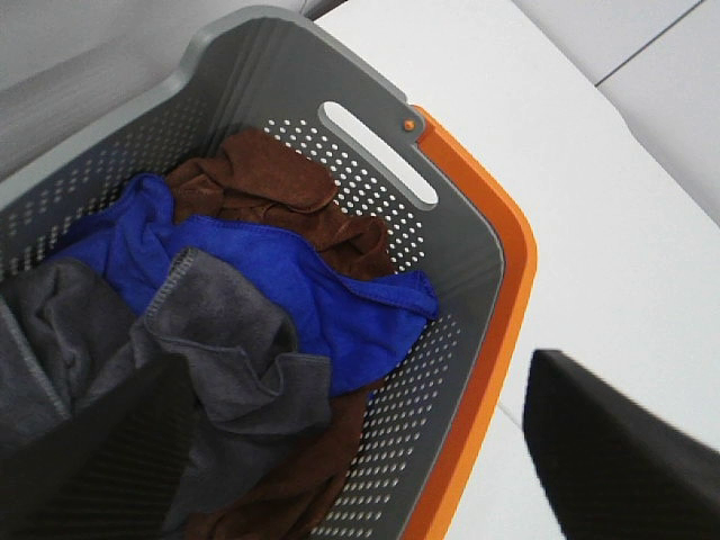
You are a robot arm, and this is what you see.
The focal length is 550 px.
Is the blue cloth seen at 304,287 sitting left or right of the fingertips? left
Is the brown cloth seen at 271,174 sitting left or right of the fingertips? left
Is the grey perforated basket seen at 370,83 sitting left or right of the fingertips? right
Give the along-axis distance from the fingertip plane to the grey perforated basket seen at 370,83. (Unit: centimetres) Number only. 29.9
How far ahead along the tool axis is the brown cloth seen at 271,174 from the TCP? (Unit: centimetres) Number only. 32.9
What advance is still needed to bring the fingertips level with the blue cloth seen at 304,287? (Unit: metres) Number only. 0.302
